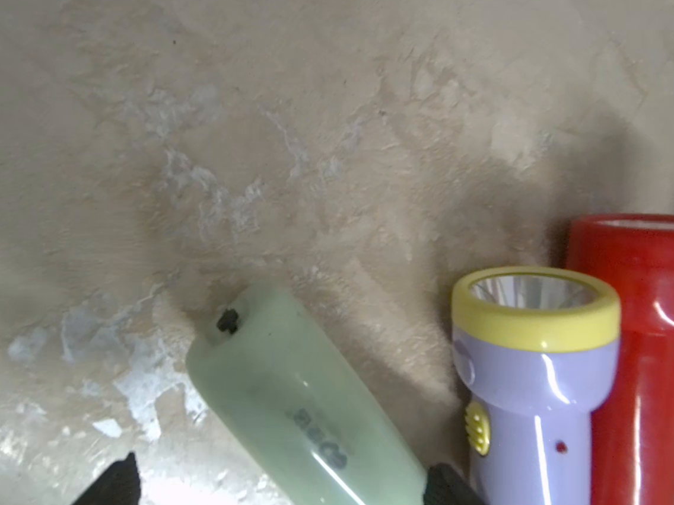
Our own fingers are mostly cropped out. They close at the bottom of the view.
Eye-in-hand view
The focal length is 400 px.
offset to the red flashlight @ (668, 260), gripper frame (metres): right 0.12, up 0.03, forward 0.05
